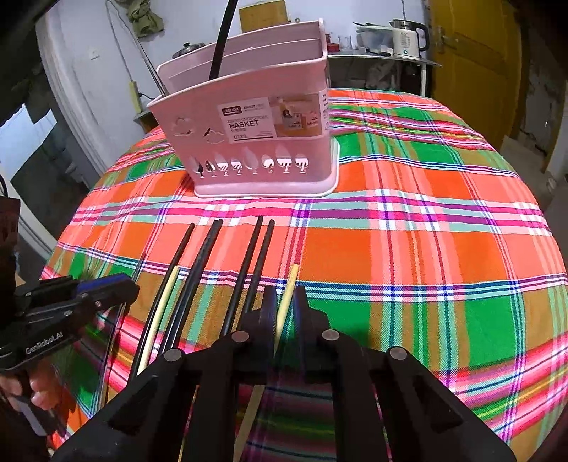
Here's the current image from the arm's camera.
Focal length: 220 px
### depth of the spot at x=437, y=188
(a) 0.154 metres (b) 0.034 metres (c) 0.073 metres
(a) 0.154 metres

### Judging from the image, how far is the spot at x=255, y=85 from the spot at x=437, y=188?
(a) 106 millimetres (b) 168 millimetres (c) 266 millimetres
(b) 168 millimetres

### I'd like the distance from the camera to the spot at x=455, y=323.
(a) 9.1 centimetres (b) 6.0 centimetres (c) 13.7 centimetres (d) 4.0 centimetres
(a) 9.1 centimetres

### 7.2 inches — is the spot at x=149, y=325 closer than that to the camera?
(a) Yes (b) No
(a) Yes

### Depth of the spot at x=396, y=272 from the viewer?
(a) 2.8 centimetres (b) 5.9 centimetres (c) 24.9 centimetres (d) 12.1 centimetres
(d) 12.1 centimetres

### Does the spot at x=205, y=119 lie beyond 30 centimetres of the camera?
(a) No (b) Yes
(a) No

